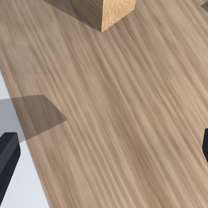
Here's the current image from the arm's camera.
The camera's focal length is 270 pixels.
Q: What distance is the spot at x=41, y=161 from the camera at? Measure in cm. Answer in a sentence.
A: In this image, the depth of the spot at x=41, y=161 is roughly 20.9 centimetres.
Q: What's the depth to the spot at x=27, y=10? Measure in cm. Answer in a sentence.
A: The depth of the spot at x=27, y=10 is 25.8 centimetres.
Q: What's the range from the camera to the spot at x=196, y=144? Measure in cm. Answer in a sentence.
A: Looking through the camera, the spot at x=196, y=144 is about 21.9 centimetres away.
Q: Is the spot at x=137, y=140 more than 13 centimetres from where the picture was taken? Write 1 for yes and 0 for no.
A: 1
